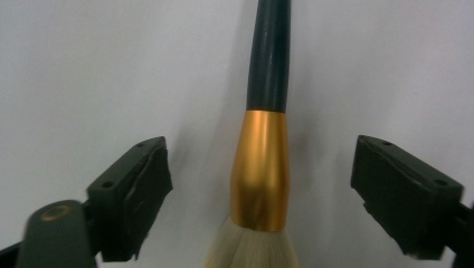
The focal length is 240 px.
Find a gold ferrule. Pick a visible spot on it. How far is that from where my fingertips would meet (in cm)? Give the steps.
Where the fingertips would meet: at (258, 150), depth ~ 11.4 cm
Gold ferrule: at (261, 170), depth ~ 9.4 cm
Ahead = object depth - fingertip depth = 9.4 - 11.4 = -2.0 cm
Right of the fingertips ~ 0.0 cm
Down from the fingertips ~ 0.6 cm
Distance = sqrt(ahead**2 + right**2 + down**2) = sqrt((-2.0)**2 + 0.0**2 + 0.6**2) = 2.1 cm
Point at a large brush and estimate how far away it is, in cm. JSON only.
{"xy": [252, 243], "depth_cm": 9.0}
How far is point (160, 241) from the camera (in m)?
0.120
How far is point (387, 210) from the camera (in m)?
0.075
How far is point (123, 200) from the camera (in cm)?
6.1
